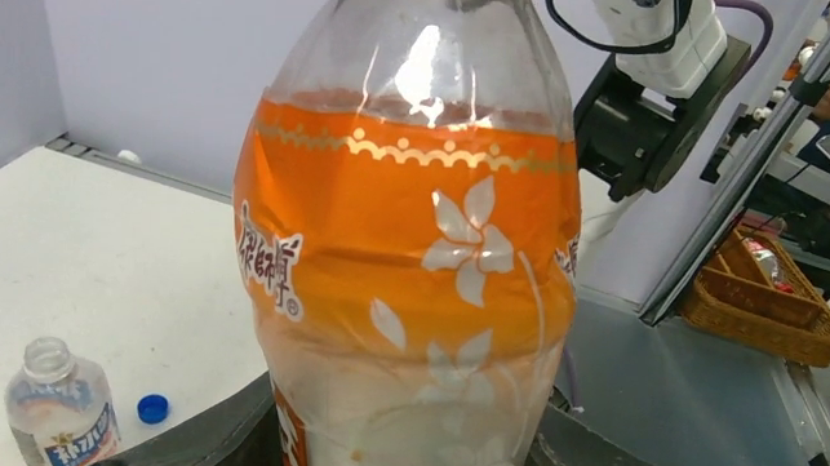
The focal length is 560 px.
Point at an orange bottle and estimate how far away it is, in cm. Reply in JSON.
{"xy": [407, 194], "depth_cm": 6.7}
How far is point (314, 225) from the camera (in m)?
0.071
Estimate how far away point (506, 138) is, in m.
0.068
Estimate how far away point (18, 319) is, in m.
0.635
